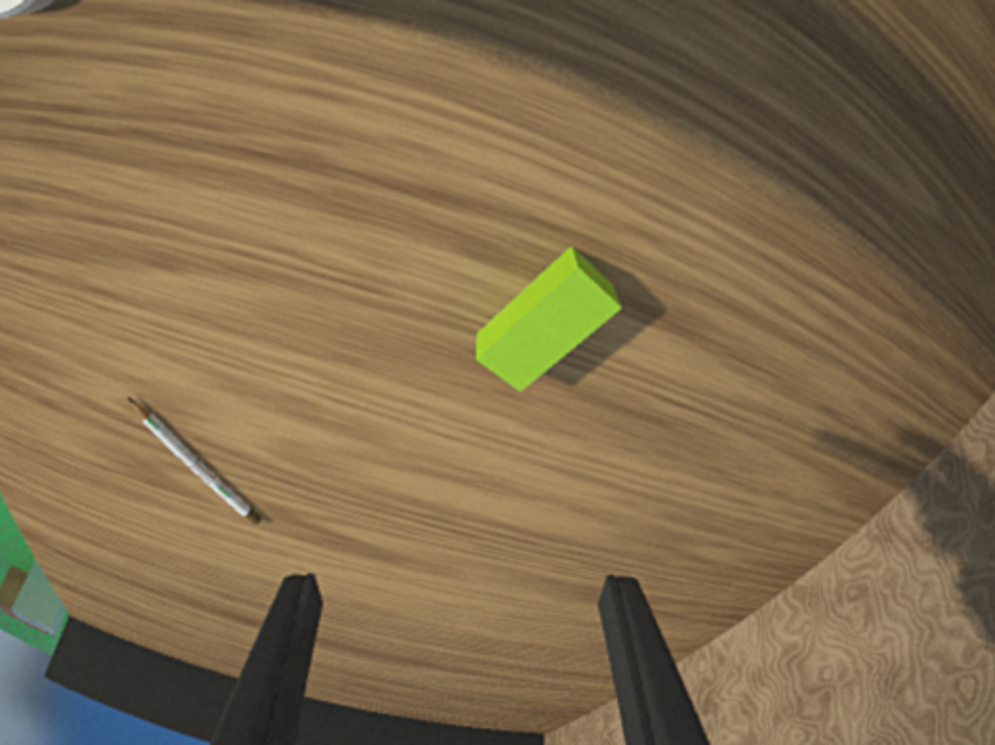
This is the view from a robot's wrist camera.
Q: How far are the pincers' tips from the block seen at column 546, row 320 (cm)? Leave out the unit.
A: 14.3
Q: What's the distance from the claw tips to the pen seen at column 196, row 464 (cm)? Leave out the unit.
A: 27.9
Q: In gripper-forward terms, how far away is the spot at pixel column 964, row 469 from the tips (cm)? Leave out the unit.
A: 13.1
